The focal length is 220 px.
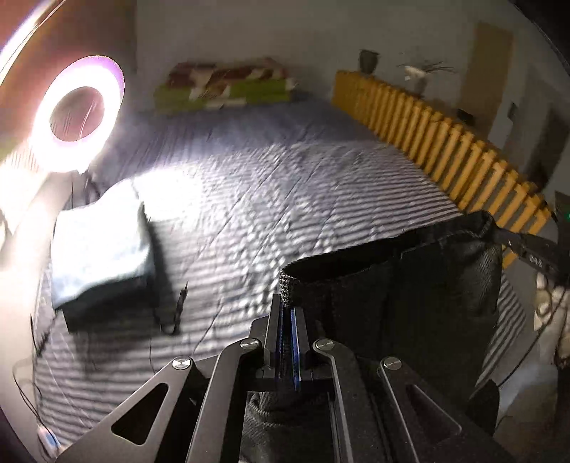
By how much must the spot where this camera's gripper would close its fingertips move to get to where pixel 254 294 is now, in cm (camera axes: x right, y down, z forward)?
(-6.3, 7.5, 29.6)

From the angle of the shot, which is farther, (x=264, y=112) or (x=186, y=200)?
(x=264, y=112)

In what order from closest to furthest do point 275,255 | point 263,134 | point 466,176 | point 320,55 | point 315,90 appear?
point 275,255 → point 466,176 → point 263,134 → point 320,55 → point 315,90

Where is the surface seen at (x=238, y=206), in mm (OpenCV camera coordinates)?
(-130, -90, 586)

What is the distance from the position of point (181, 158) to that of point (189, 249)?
0.483 meters

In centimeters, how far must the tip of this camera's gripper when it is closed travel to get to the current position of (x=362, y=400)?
8.9

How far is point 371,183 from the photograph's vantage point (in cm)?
68.7

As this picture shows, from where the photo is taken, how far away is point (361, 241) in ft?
1.723

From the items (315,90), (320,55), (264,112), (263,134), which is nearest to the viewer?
(263,134)

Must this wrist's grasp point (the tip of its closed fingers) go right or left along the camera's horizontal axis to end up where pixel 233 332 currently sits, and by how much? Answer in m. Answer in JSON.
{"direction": "left", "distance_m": 0.098}

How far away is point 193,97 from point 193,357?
4.697ft

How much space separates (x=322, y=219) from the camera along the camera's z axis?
56.5 cm

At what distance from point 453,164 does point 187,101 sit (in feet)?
4.954

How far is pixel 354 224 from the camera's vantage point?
0.561 m

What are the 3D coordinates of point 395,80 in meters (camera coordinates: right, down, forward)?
(0.681, -0.991, 0.966)

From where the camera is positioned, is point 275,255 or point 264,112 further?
point 264,112

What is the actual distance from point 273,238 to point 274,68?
1336 mm

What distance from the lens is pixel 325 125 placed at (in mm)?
1021

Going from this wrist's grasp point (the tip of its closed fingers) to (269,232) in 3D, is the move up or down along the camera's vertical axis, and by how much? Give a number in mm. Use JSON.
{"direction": "up", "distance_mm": 51}

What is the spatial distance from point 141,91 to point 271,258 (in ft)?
4.984

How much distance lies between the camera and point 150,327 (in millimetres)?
354

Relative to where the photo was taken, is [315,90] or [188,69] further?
[315,90]

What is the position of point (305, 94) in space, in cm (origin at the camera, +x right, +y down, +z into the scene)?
(15.2, -117.6, 149.3)

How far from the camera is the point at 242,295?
1.390 ft

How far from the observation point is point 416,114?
75.1 cm

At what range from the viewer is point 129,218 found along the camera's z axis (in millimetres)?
411

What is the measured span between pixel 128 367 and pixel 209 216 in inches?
16.84
